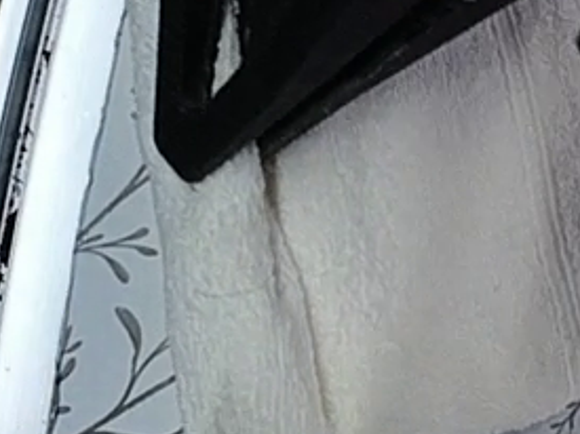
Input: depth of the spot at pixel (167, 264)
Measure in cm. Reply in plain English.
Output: The depth is 15.4cm.
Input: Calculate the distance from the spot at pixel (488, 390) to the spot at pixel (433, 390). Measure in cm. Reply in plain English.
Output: It comes to 1.4cm.
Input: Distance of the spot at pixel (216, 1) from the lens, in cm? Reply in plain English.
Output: 13.8cm.
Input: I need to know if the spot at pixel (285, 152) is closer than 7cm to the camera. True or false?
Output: false
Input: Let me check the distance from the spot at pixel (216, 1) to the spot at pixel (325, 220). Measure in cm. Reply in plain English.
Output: Close to 5.4cm.
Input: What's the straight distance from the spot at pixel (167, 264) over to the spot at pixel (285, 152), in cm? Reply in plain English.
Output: Just about 3.6cm.
